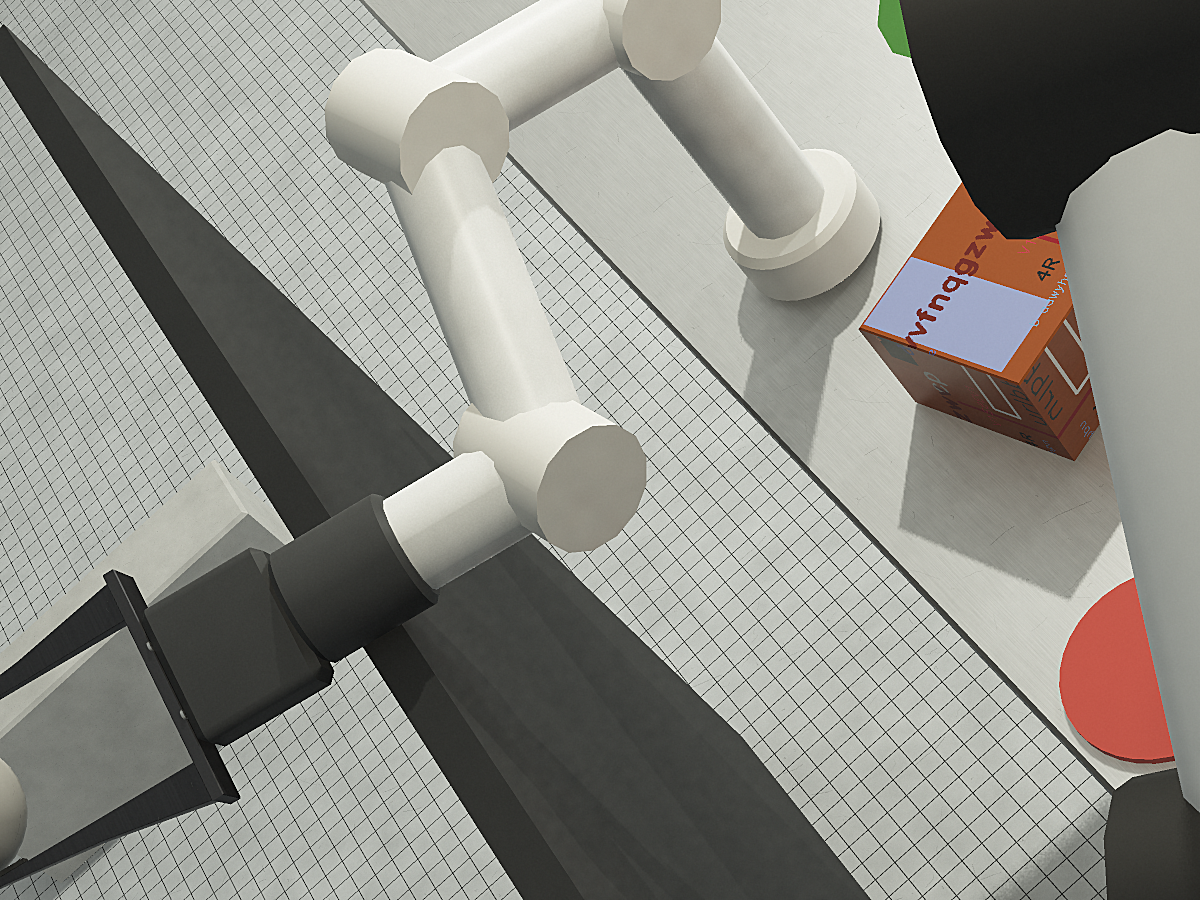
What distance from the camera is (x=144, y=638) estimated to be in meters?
1.09

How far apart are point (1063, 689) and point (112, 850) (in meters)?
1.72

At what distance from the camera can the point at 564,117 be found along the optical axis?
1474 millimetres

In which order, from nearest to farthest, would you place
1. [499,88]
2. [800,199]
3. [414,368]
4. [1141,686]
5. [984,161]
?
[984,161] < [1141,686] < [499,88] < [800,199] < [414,368]

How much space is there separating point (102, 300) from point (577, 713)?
6.342ft

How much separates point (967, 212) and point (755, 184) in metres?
0.12

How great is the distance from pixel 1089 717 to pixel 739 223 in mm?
354

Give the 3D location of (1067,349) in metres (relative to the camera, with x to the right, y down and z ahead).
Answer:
(0.205, -0.044, 1.107)

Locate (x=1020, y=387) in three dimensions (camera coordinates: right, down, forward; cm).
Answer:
(18.2, -2.7, 109.4)

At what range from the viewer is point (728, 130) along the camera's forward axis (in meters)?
1.21

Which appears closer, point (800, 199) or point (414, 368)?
point (800, 199)

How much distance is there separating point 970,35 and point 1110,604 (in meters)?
0.48

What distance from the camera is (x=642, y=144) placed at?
142.2 centimetres

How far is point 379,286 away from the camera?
9.483 ft

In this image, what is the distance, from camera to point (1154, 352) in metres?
0.65

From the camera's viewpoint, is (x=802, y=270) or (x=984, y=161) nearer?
(x=984, y=161)

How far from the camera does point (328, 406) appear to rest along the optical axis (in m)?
1.49

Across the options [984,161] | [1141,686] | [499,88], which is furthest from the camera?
[499,88]

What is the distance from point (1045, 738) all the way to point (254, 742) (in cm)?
88.0

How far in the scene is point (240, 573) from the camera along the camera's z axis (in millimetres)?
1087

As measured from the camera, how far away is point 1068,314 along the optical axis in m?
1.10

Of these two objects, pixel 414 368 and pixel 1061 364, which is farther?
pixel 414 368

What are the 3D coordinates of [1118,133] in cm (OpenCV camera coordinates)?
(13.2, -8.0, 64.0)
